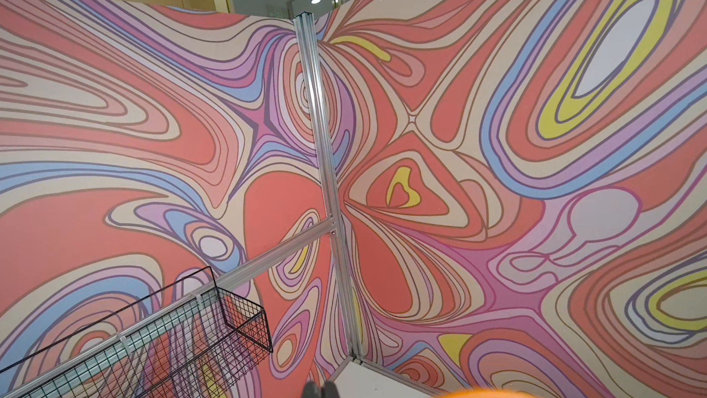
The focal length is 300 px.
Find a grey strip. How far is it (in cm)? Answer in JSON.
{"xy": [304, 25], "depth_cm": 73.1}
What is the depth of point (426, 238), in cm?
73.0
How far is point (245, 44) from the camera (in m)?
0.655
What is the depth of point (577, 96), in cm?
47.7
